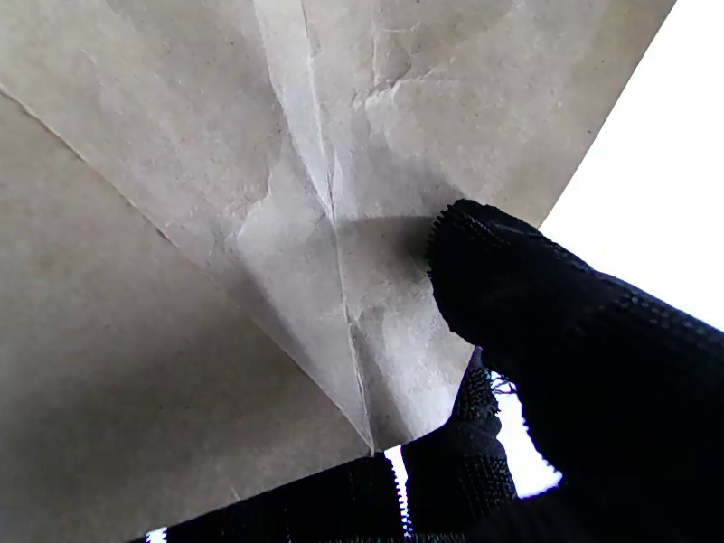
### Along the viewing direction, how far away is pixel <541, 186>? A rough figure will do.
approx. 123 mm

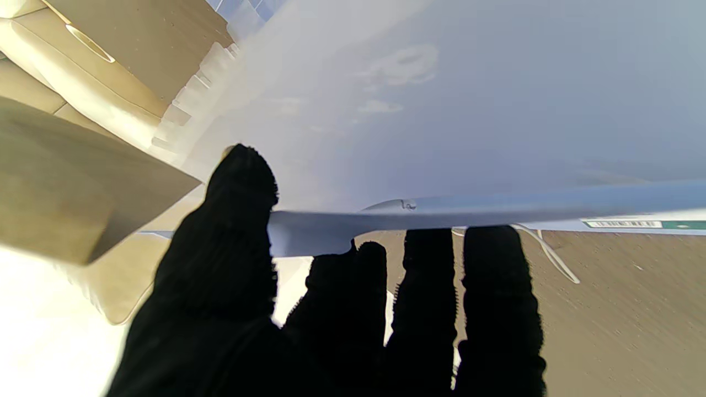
### Along the viewing direction, how far away is pixel <118, 332>? A rough figure will do.
approx. 348 mm

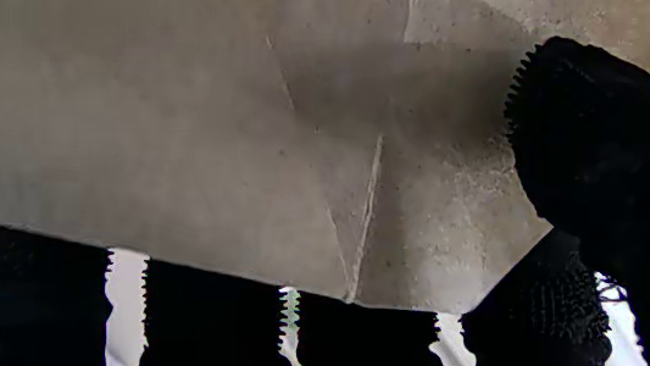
### Along the viewing direction, how far away is pixel <195, 117>? A rough figure will do.
approx. 89 mm

